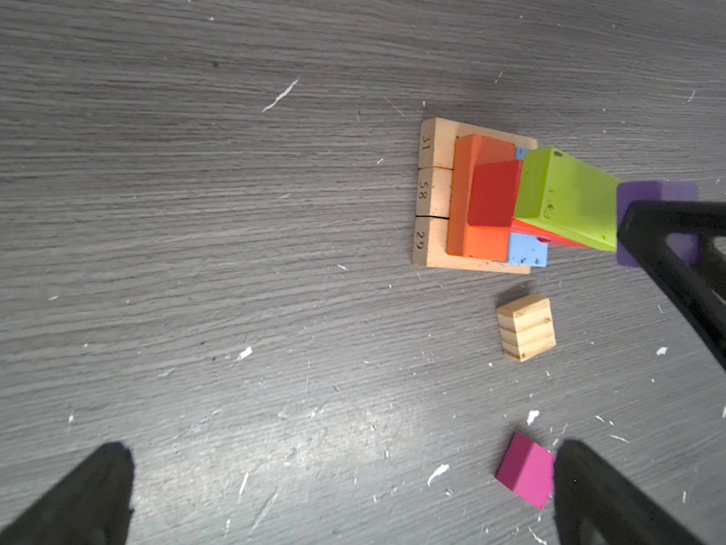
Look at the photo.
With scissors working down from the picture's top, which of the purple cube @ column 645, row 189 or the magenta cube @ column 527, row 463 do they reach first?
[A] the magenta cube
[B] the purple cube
B
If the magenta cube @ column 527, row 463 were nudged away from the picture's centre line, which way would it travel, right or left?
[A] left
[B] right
B
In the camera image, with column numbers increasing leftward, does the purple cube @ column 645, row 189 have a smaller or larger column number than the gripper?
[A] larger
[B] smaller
B
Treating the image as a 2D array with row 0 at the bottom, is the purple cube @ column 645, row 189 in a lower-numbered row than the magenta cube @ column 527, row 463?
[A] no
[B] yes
A
